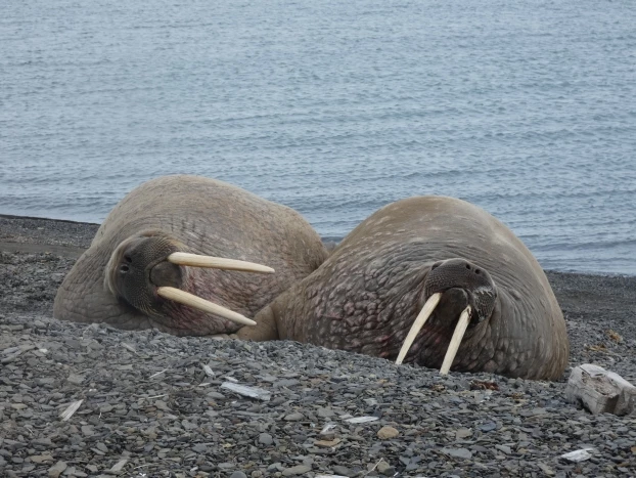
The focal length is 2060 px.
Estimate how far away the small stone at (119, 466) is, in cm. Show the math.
Edge pixels: (126, 458), (112, 473)
Real size ≈ 8.4 cm
Apparent size = √((126 − 112)² + (473 − 458)²) = 21 px
Distance = focal length × real size / apparent size = 2060 × 8.4 / 21 = 824.0 cm
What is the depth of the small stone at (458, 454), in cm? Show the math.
Edge pixels: (442, 453), (471, 453)
Real size ≈ 12.5 cm
Apparent size = 471 − 442 = 29 px
Distance = focal length × real size / apparent size = 2060 × 12.5 / 29 = 887.9 cm
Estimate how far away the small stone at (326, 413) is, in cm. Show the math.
Edge pixels: (316, 412), (334, 413)
Real size ≈ 8.5 cm
Apparent size = √((334 − 316)² + (413 − 412)²) = 18 px
Distance = focal length × real size / apparent size = 2060 × 8.5 / 18 = 972.8 cm
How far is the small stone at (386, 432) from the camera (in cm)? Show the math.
Edge pixels: (376, 434), (399, 432)
Real size ≈ 9.9 cm
Apparent size = √((399 − 376)² + (434 − 432)²) = 23 px
Distance = focal length × real size / apparent size = 2060 × 9.9 / 23 = 886.7 cm
